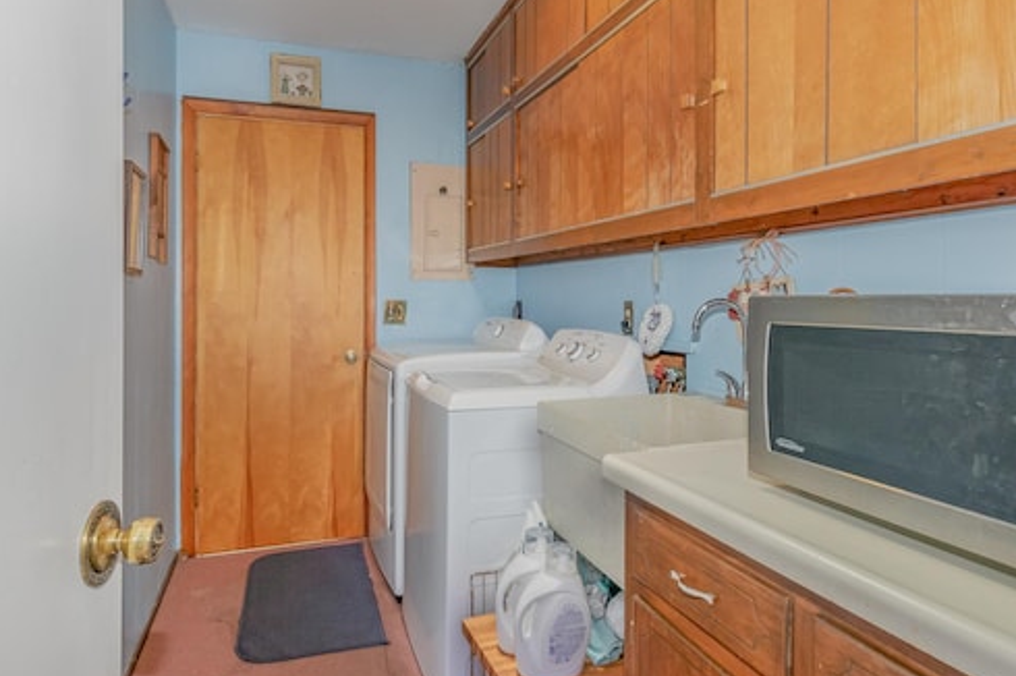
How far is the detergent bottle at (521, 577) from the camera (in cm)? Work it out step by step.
Edges: (544, 522), (499, 649)
True size ≈ 33.8 cm
Apparent size = √((544 − 499)² + (649 − 522)²) = 135 px
Focal length ≈ 600 px
Depth = focal length × true size / apparent size = 600 × 33.8 / 135 = 150.2 cm
